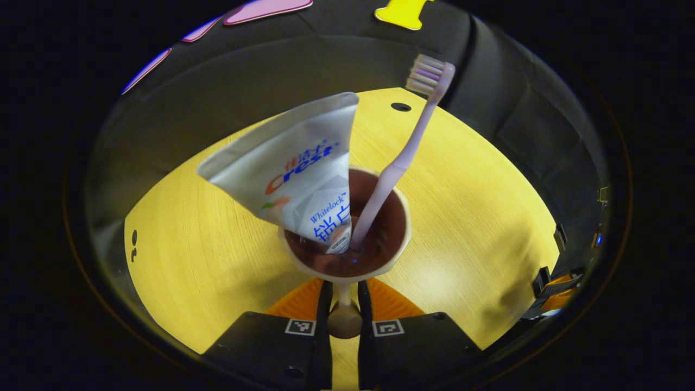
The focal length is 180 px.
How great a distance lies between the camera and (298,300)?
94 millimetres

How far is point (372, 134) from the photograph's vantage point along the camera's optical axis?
31.4 cm

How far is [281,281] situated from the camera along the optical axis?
0.18m

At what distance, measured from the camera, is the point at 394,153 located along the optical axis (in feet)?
0.95

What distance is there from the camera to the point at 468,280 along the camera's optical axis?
17.7 cm

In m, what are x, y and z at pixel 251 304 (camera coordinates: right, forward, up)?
(-0.123, 0.160, -0.155)

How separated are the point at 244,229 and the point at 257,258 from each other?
0.170 ft

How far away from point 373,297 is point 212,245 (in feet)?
0.80

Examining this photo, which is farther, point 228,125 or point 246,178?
point 228,125

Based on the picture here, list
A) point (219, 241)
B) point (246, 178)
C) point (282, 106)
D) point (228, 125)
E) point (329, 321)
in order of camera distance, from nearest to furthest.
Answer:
point (246, 178)
point (329, 321)
point (219, 241)
point (228, 125)
point (282, 106)

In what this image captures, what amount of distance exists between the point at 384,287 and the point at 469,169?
30.4cm

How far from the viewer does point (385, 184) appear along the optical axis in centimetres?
9.1

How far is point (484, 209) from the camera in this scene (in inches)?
9.15

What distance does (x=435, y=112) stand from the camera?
37.5 centimetres

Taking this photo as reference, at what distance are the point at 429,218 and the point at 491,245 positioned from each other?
0.13 meters

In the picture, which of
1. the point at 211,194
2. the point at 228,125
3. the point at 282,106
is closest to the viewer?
the point at 211,194

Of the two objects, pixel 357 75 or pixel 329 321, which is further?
pixel 357 75

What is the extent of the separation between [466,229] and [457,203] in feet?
0.17

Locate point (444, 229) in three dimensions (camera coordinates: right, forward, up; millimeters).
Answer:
(142, 218, -50)

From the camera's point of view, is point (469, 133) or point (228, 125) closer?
point (228, 125)

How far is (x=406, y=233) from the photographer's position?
8.7cm

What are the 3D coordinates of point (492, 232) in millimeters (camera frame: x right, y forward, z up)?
(248, 212, -63)

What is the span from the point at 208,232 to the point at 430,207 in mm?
347
